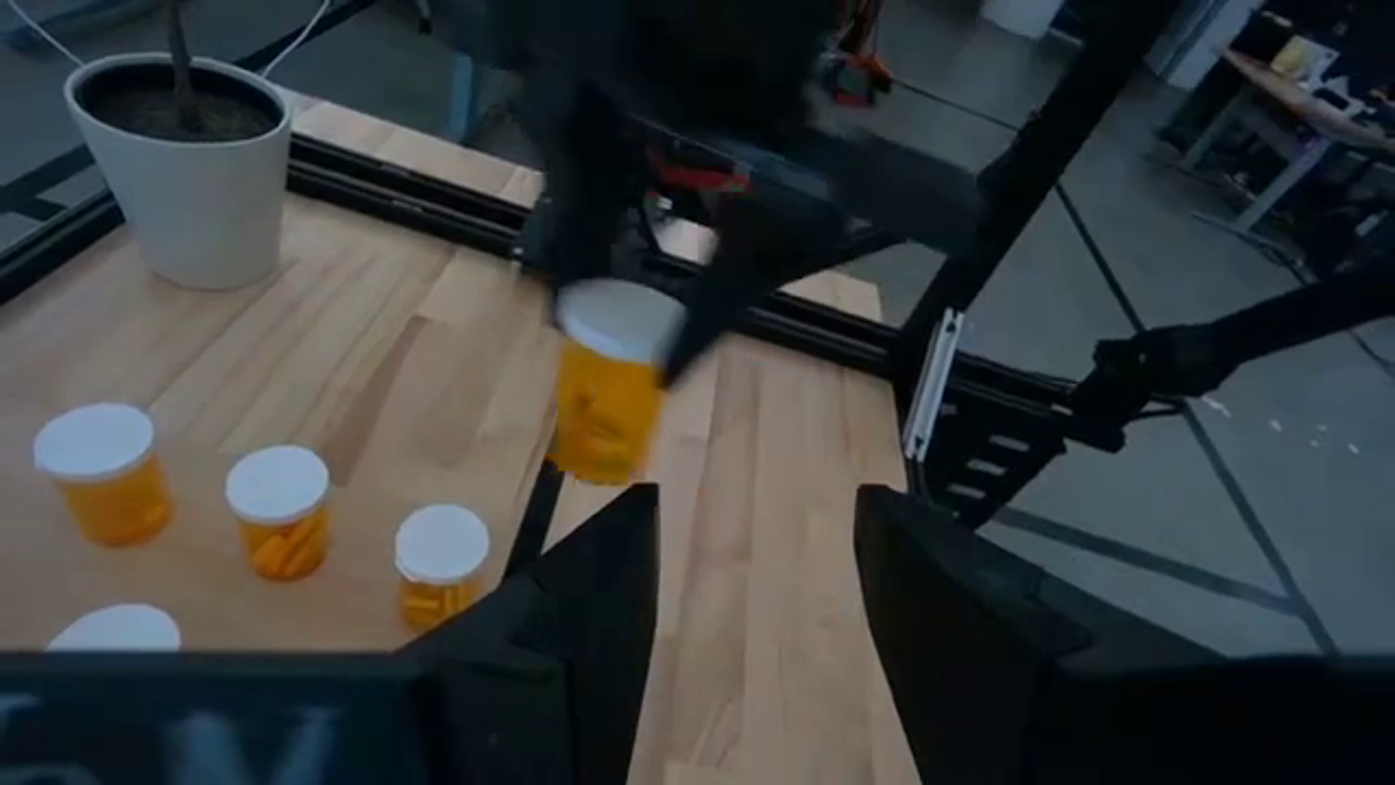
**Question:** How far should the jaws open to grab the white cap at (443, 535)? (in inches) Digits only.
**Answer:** 1.7

